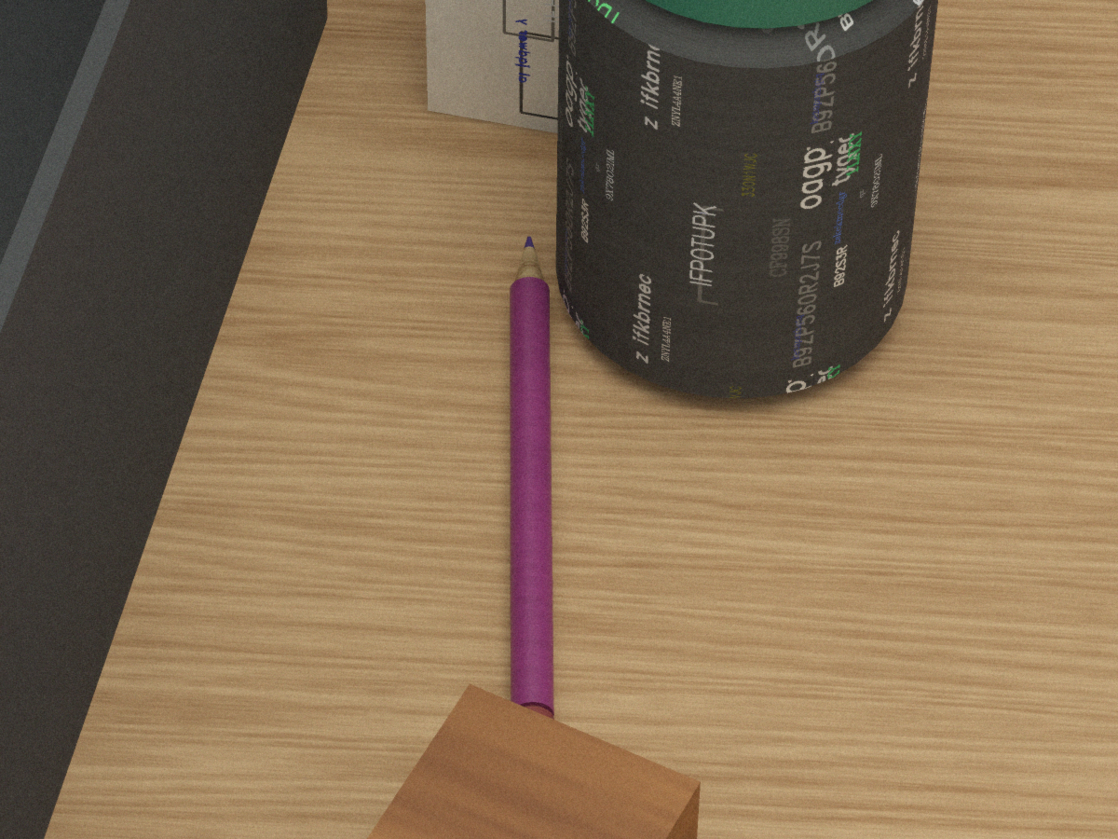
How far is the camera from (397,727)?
735 mm

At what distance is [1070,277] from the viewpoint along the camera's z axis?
2.649 feet

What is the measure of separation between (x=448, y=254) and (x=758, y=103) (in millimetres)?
111

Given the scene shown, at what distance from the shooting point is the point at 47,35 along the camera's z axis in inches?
33.25

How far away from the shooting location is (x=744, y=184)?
733 millimetres

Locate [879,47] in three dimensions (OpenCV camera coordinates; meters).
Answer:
(0.057, -0.066, 0.718)

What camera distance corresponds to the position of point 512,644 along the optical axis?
2.427 feet

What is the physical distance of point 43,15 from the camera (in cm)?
84.8

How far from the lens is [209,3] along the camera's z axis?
742mm

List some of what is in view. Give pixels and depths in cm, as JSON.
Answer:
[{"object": "pen", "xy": [530, 489], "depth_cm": 76.1}]

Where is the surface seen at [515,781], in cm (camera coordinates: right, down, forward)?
(-0.7, 6.0, 67.4)

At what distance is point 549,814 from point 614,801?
1.1 cm

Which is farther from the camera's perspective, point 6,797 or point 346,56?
point 346,56

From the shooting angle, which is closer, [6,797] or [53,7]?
[6,797]

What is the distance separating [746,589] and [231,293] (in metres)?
0.12

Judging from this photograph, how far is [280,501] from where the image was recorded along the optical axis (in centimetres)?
76.8

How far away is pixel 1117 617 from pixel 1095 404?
0.05 meters

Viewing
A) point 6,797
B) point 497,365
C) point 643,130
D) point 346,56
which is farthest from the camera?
point 346,56
